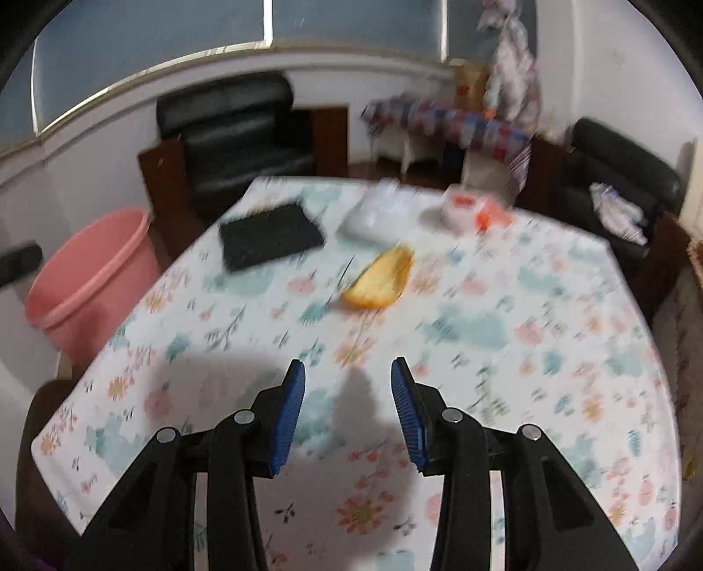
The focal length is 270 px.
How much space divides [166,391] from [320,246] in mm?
173

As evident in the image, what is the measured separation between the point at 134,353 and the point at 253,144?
1428mm

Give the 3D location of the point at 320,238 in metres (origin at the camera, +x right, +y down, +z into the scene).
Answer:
(-0.026, -0.053, 0.236)

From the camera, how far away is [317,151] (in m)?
1.050

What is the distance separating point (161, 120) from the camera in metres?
0.926

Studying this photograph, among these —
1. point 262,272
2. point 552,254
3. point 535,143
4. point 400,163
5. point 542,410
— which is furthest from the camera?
point 400,163

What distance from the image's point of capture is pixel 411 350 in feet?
0.543

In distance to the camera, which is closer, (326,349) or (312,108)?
(326,349)

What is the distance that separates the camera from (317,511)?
3.81 inches

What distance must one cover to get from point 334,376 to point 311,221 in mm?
156

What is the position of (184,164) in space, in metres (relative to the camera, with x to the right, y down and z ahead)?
(-0.616, -0.494, 0.777)

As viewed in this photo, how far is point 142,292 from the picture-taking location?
233 millimetres

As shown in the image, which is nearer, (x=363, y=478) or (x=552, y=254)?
(x=363, y=478)

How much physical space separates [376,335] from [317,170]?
1125mm

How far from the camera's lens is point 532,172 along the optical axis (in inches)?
38.31

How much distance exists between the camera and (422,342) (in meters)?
0.170

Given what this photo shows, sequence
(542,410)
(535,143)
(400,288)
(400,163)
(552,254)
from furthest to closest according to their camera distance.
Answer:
1. (400,163)
2. (535,143)
3. (552,254)
4. (400,288)
5. (542,410)

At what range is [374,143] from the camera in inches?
76.18

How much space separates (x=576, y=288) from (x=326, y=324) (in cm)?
24.9

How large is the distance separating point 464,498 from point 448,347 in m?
0.128

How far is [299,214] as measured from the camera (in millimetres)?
257

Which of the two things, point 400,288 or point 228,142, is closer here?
point 400,288

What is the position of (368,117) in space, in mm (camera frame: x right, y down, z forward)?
(143, -1385, 1753)
